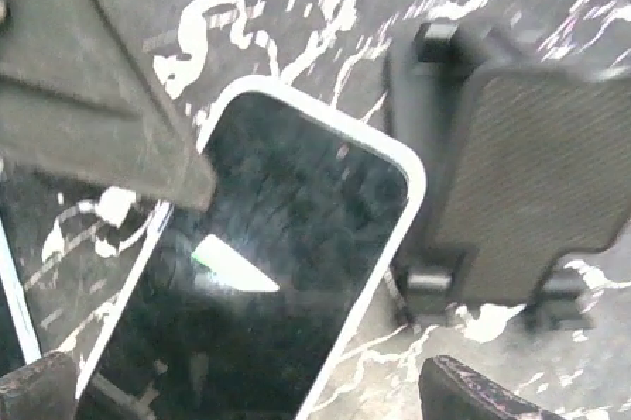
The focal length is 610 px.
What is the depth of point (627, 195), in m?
0.20
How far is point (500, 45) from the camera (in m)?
0.23
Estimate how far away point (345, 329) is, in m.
0.21
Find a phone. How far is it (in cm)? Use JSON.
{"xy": [261, 268], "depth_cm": 21.0}
